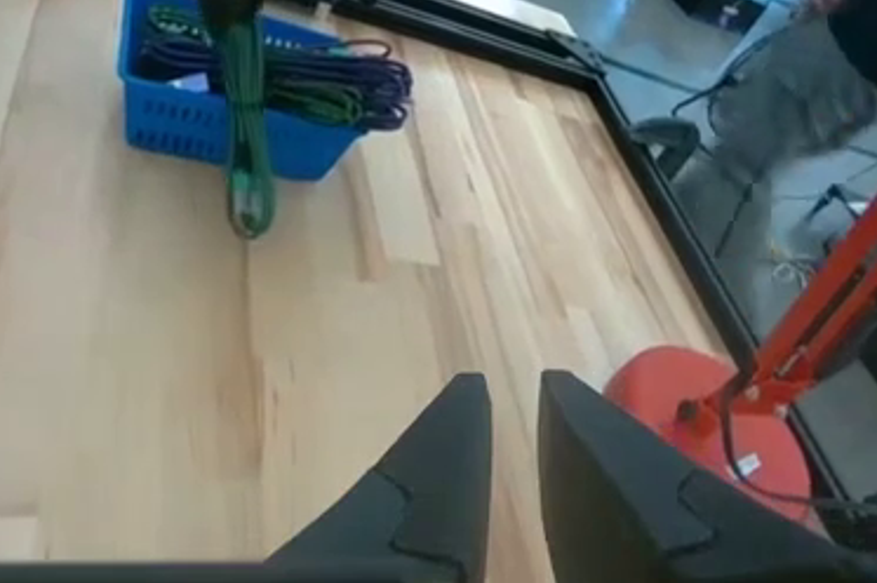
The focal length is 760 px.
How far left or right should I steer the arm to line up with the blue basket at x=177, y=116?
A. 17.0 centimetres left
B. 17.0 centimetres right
A.
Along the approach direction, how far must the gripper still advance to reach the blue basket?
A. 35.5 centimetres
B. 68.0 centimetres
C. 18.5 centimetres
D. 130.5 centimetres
A.
